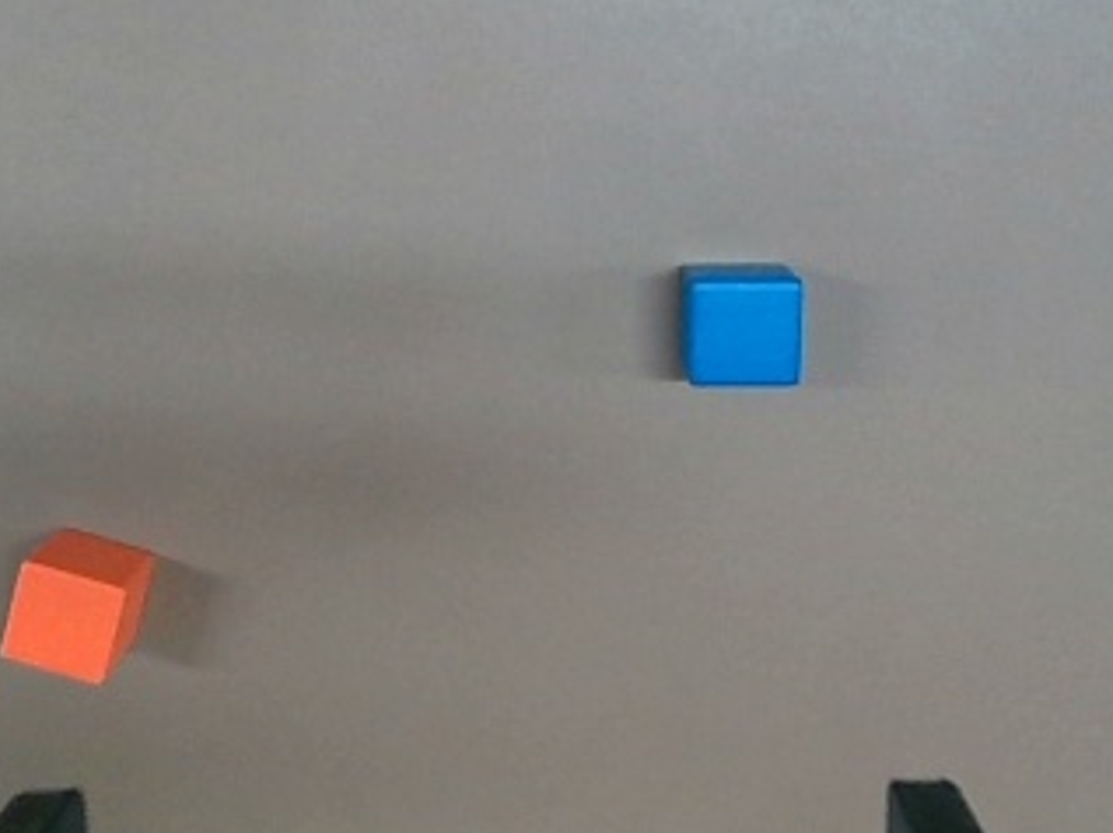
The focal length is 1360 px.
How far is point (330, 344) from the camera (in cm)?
65.0
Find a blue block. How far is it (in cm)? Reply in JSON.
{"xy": [736, 316], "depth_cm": 59.9}
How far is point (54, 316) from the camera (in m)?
0.647
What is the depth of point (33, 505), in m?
0.663
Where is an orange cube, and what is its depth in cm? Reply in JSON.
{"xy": [85, 586], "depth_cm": 62.1}
